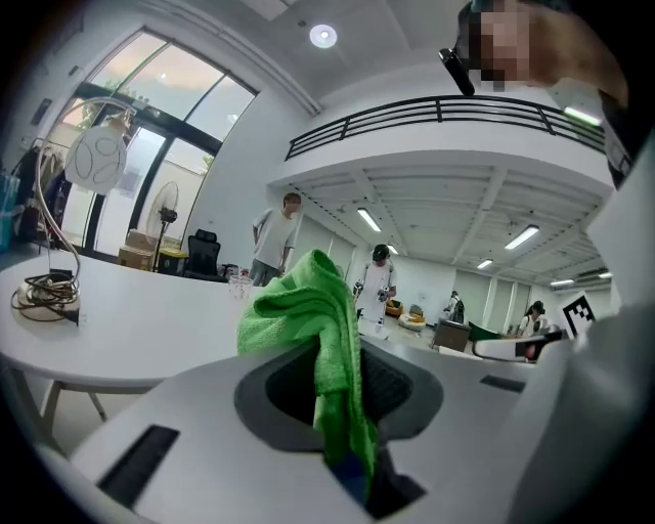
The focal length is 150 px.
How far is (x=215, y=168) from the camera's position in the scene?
7.361 feet

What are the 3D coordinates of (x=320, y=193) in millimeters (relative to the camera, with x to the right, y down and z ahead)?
(-225, -1640, 3542)

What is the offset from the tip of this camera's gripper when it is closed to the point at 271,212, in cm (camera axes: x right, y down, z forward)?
(-68.3, -62.7, 157.0)

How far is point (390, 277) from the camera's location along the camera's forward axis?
1.759 m

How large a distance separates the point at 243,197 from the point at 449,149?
11.100 feet

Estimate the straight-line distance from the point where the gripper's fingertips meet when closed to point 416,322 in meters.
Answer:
5.803

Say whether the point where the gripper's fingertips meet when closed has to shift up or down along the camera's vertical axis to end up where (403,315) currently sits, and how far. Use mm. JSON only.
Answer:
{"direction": "down", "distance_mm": 1927}

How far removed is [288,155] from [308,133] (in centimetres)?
68.8

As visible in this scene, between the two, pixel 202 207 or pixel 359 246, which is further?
pixel 359 246

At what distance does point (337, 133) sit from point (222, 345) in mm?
3243

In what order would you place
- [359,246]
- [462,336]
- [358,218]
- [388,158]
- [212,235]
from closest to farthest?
[388,158], [212,235], [462,336], [358,218], [359,246]

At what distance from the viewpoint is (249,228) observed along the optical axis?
298.4cm

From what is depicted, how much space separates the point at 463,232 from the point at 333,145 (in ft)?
11.654

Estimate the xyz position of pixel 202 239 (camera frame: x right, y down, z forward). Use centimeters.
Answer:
(-196.0, -33.6, 196.4)

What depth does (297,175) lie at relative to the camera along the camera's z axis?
2.510 metres

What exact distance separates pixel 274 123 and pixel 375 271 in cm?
393.5

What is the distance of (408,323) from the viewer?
473.8 cm

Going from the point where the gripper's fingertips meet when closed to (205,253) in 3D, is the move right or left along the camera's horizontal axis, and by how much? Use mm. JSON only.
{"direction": "left", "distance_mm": 1879}

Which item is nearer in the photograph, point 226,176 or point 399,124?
point 399,124

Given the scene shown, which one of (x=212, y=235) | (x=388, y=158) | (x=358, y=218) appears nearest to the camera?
(x=388, y=158)

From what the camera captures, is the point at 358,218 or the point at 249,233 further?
the point at 358,218

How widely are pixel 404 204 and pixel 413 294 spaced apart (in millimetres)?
3738

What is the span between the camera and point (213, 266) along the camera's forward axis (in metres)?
2.014

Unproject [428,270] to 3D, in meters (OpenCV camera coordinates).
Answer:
(3.628, 0.327, 5.168)

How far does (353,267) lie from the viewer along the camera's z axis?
5.482 m

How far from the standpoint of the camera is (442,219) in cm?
292.2

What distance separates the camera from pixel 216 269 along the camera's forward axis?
204.8 cm
